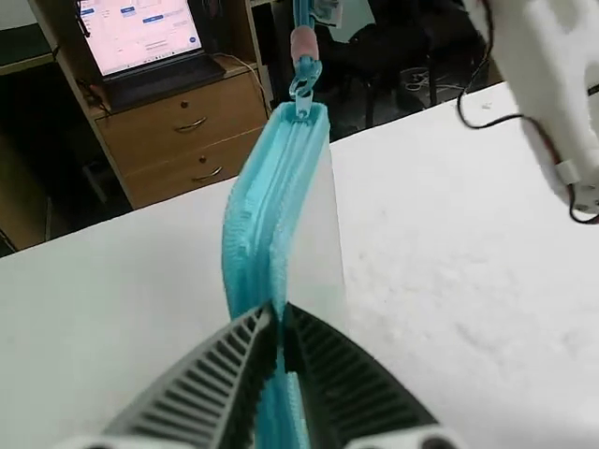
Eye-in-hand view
- depth check: the point at (x=553, y=298) vs the point at (x=150, y=65), which is farther
- The point at (x=150, y=65)
- Which one is closer to the lens, the point at (x=221, y=75) or the point at (x=562, y=263), in this image?
- The point at (x=562, y=263)
- What's the camera depth reading for the point at (x=90, y=120)?
- 120.0 centimeters
- Estimate how far the point at (x=562, y=263) lies from the point at (x=150, y=65) in the physical scene.
- 137.4 centimeters
- What's the z-distance of the point at (x=568, y=362) from the camera?
- 33.7 centimeters
